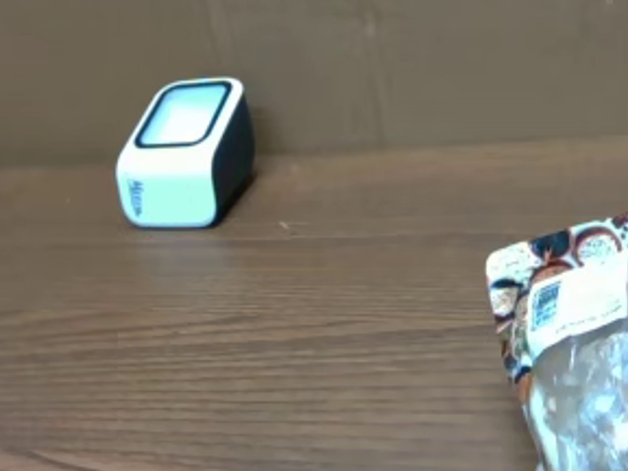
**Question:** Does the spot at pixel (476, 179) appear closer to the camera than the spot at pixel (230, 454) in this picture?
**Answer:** no

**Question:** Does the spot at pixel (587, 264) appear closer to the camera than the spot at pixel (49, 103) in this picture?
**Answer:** yes

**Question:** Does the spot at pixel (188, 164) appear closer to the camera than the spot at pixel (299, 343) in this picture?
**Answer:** no

